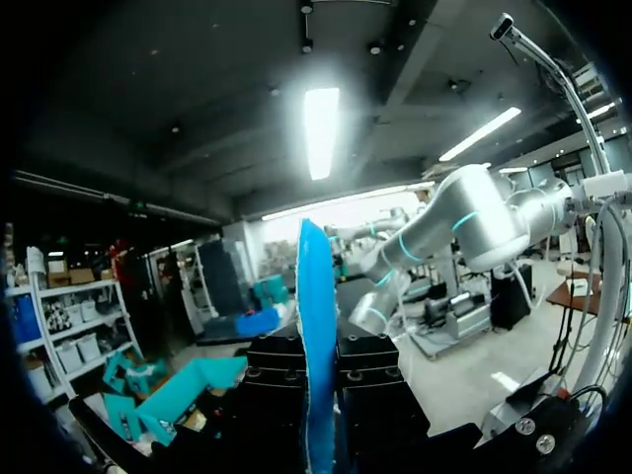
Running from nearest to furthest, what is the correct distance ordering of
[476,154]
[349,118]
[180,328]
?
1. [349,118]
2. [180,328]
3. [476,154]

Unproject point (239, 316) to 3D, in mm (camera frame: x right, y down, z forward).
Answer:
(-650, 582, 1487)

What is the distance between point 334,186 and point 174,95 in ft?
13.51

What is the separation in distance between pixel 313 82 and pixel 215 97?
1.22 metres

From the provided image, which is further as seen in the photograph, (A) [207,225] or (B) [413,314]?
(A) [207,225]

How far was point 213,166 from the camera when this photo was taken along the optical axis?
3493 mm

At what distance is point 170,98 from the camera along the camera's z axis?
1528mm

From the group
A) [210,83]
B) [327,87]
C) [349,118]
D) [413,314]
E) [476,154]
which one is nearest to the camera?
[327,87]

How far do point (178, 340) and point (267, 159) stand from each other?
3.96 meters

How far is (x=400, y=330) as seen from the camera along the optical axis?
7.130 ft

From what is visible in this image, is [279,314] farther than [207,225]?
No

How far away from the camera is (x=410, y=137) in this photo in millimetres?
3633

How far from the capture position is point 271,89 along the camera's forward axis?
2.00 meters

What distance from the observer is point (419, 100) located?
2.37m

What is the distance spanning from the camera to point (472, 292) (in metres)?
1.65

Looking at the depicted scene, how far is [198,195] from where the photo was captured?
12.789ft

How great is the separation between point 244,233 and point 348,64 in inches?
180.08

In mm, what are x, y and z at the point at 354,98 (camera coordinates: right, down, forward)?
(441, -1987, 2353)

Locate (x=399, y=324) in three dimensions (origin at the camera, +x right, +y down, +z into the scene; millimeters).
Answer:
(959, 1011, 2326)

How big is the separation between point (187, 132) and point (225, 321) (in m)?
2.66

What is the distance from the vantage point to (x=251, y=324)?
1480 mm

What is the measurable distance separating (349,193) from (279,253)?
90.42 inches

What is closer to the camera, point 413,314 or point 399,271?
point 399,271
